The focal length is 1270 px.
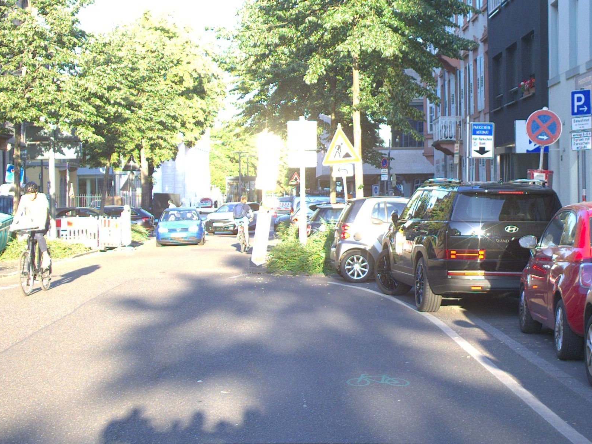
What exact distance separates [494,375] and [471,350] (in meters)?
1.81

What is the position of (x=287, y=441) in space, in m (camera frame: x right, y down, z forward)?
(-0.06, 1.39, 8.09)

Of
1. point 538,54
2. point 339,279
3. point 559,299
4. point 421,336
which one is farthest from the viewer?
point 538,54

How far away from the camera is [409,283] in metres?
19.1

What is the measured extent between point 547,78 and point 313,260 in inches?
501

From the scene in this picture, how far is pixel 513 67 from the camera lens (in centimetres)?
4006

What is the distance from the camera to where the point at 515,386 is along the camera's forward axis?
34.5 ft

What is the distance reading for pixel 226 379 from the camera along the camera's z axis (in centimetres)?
1086

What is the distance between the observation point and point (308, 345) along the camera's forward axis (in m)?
13.3

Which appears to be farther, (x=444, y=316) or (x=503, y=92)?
(x=503, y=92)

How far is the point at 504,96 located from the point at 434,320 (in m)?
25.5

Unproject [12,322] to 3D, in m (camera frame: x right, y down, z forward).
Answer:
(-3.57, 1.25, 16.01)

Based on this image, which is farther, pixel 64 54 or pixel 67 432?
pixel 64 54

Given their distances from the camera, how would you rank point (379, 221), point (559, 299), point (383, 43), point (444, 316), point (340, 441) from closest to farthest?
point (340, 441) → point (559, 299) → point (444, 316) → point (379, 221) → point (383, 43)

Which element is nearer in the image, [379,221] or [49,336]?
[49,336]

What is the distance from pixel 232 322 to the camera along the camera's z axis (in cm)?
1563

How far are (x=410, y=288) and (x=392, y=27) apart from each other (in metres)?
9.50

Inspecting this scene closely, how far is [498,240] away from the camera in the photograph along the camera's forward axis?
621 inches

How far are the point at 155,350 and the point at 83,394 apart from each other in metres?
2.87

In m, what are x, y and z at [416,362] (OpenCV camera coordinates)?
(1.14, 1.31, 11.96)

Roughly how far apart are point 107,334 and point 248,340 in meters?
1.71

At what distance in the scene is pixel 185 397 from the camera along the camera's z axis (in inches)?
388

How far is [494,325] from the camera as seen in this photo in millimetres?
15388
